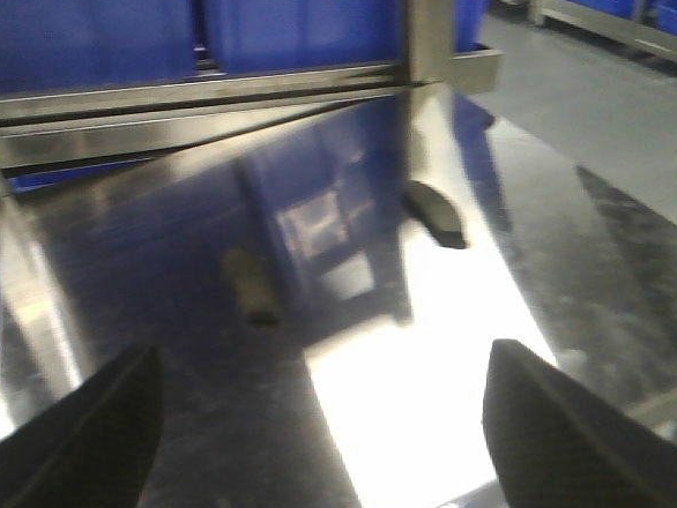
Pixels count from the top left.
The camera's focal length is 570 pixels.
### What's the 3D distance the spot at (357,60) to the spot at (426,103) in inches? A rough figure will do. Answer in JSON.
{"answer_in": 6}

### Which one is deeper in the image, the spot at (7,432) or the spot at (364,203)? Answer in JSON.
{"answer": "spot at (364,203)"}

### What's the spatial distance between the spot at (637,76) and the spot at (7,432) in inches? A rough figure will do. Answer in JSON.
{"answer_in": 112}

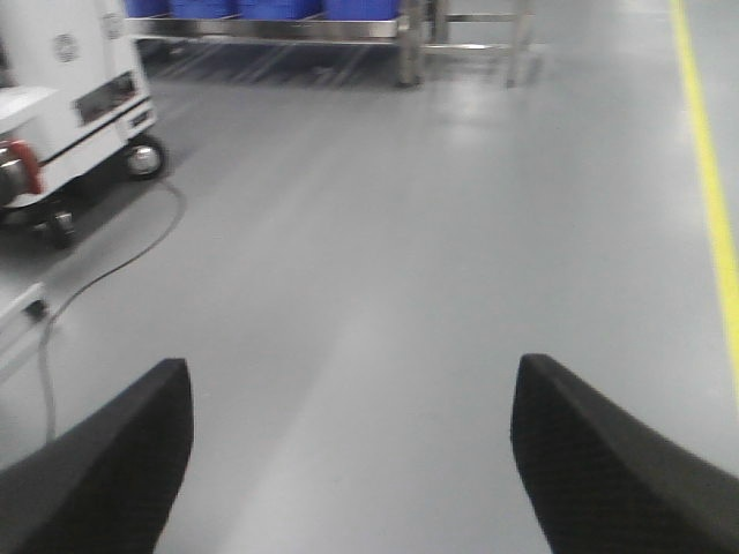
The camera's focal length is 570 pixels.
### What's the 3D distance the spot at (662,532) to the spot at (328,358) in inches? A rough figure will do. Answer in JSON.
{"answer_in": 50}

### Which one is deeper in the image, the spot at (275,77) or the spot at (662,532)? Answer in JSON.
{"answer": "spot at (275,77)"}

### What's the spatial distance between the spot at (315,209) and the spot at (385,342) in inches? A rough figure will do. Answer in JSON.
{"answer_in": 29}

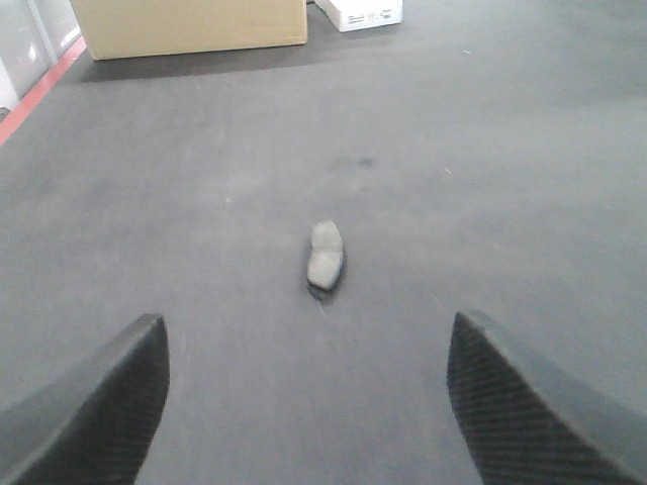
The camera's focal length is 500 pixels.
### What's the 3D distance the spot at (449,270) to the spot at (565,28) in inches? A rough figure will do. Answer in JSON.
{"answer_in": 30}

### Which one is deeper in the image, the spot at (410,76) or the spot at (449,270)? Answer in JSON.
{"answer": "spot at (410,76)"}

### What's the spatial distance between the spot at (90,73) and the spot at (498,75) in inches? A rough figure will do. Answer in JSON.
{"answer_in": 31}

